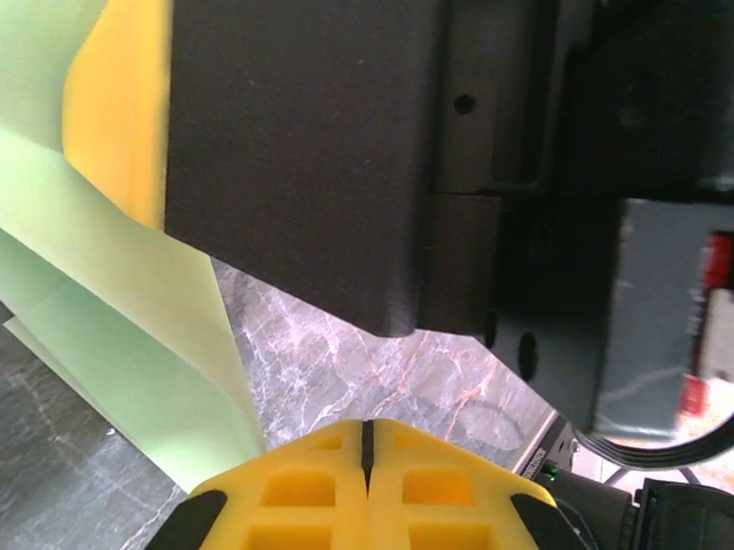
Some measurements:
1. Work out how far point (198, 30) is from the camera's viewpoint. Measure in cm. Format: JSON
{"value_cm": 5.4}
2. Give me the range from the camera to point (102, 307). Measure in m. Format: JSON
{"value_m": 0.090}
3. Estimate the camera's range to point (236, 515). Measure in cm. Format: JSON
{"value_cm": 5.8}
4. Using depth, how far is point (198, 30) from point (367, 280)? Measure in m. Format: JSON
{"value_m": 0.036}
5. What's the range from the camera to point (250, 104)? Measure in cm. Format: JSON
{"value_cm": 5.3}
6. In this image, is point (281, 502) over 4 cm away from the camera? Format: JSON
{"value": true}
